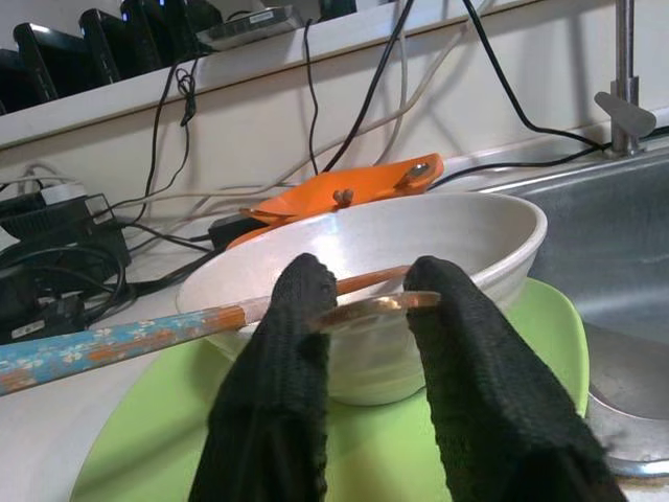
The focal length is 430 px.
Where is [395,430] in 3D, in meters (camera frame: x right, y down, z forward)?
(0.022, 0.069, 0.164)

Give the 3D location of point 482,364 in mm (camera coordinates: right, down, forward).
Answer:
(22, 17, 63)

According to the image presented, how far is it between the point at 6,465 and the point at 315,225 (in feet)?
0.687

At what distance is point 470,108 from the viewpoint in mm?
552

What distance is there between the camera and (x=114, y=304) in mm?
421

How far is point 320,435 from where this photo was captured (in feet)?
0.216

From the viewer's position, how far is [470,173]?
0.563 metres

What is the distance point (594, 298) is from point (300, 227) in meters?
0.416

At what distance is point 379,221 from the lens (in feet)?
0.839

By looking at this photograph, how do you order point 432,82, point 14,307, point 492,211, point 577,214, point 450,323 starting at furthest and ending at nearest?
point 432,82 > point 577,214 > point 14,307 > point 492,211 > point 450,323

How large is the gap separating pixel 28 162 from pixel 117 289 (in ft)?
1.139

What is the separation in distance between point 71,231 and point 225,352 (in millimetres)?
478

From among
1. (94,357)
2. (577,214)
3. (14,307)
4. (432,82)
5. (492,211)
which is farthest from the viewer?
(432,82)

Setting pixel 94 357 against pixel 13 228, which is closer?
pixel 94 357

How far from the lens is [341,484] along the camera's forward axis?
0.479 ft

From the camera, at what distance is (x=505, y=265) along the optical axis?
0.130 metres

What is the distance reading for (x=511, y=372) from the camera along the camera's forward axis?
0.061 meters

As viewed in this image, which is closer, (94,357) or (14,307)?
(94,357)

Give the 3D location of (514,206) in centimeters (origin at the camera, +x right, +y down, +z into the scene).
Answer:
(8.0, -2.1, 18.9)

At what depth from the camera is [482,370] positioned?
0.062 metres

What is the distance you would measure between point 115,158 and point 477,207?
564 millimetres

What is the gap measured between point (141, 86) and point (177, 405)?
0.480m

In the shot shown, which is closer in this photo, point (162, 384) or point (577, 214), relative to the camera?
point (162, 384)
